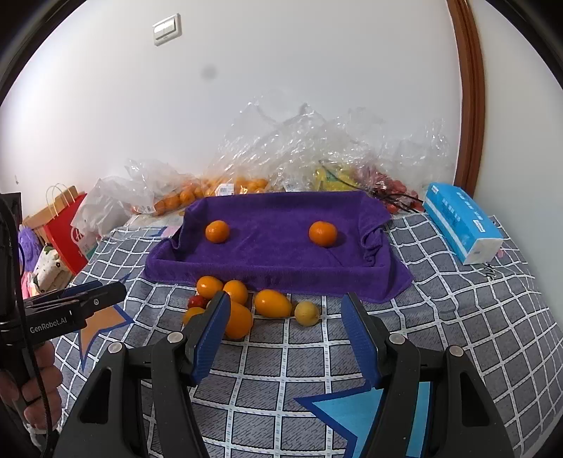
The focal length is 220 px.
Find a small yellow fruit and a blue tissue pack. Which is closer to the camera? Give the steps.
Small yellow fruit: at (307, 313), depth ≈ 21.8 cm
Blue tissue pack: at (463, 221), depth ≈ 24.3 cm
Compare the depths: 21.8 < 24.3
Closer to the camera: small yellow fruit
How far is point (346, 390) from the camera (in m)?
0.158
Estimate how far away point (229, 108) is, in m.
0.458
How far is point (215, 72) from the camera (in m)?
0.400
